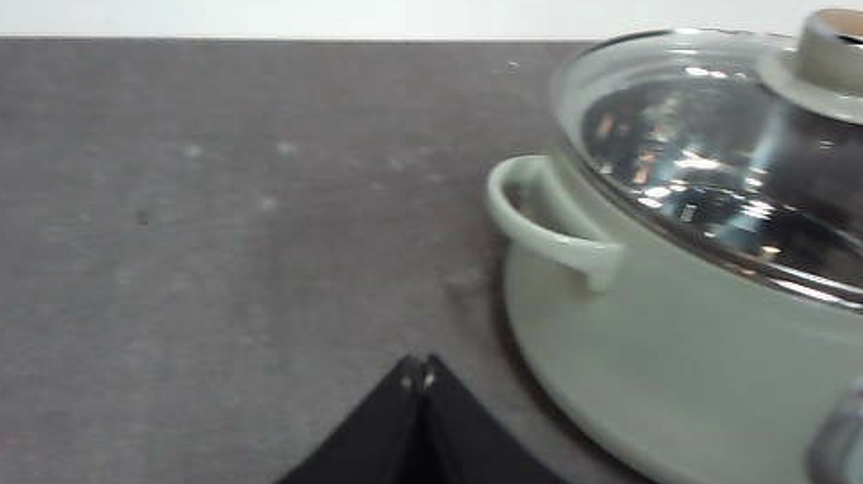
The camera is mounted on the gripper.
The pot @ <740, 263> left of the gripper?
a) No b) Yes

a)

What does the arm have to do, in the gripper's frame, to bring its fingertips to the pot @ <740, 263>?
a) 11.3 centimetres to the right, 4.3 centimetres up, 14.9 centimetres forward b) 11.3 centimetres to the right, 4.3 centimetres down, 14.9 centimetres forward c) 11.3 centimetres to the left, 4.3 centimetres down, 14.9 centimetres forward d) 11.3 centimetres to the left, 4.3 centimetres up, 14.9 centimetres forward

b)

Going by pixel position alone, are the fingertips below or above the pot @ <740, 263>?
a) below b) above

a)

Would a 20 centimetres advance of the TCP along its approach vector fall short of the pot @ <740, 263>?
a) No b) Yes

a)

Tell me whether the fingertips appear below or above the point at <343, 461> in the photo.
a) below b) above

b)

